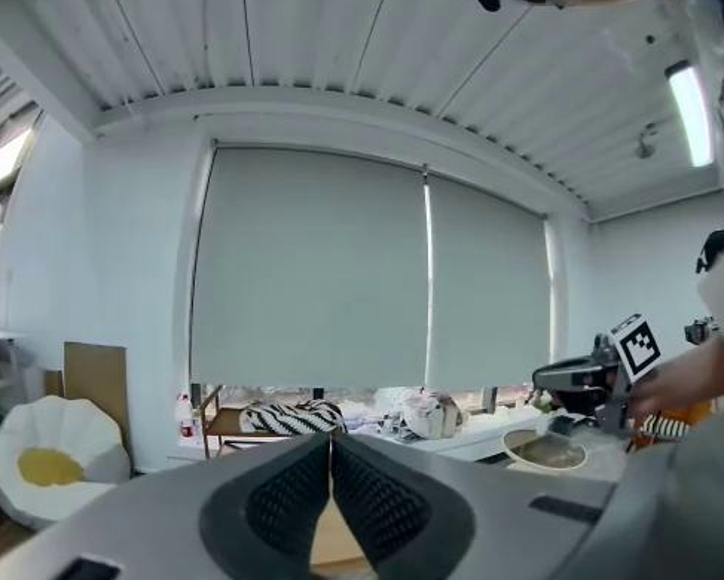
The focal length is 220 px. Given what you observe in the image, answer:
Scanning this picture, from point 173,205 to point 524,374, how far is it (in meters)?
3.256

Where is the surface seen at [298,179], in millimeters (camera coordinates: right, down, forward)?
(-446, -824, 1557)

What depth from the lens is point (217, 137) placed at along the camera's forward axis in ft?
4.511

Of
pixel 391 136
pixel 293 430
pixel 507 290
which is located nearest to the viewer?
pixel 293 430

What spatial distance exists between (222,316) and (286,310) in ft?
1.417

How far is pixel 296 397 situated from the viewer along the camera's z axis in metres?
1.539

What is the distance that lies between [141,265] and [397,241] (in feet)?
5.723

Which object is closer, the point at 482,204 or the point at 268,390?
the point at 268,390

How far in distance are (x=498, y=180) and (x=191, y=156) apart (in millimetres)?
2562

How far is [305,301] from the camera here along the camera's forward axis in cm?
145.7

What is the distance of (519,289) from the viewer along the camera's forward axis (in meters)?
2.062

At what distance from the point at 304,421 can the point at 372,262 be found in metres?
1.137

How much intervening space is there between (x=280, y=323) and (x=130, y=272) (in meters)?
1.037

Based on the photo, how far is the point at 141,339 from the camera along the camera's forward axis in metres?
0.945

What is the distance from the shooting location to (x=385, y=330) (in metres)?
1.590

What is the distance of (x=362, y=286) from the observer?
62.29 inches

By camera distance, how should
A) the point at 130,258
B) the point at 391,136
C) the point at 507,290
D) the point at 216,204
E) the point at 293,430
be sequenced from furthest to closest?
the point at 507,290, the point at 391,136, the point at 216,204, the point at 130,258, the point at 293,430

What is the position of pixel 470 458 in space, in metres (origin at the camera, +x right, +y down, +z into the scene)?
(0.948, 1.344, 1.476)

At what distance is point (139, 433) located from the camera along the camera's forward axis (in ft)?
2.699

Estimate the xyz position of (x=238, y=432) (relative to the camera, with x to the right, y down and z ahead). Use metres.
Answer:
(-0.567, 0.654, 0.815)

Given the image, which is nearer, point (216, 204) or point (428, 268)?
point (216, 204)

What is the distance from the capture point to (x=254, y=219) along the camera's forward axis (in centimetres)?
143.6

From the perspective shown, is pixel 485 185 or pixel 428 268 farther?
pixel 485 185
